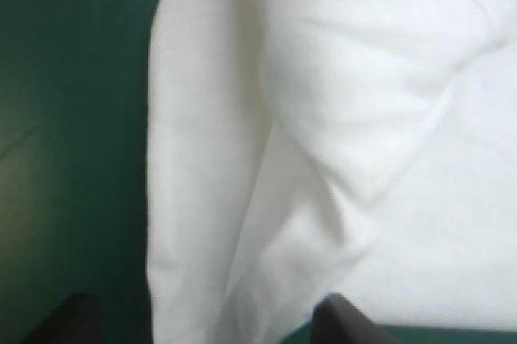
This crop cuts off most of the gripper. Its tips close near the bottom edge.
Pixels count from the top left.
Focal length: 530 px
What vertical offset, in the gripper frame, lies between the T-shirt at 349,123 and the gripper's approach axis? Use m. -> 0.050 metres up
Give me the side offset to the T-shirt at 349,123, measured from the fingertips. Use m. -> 0.024 metres right
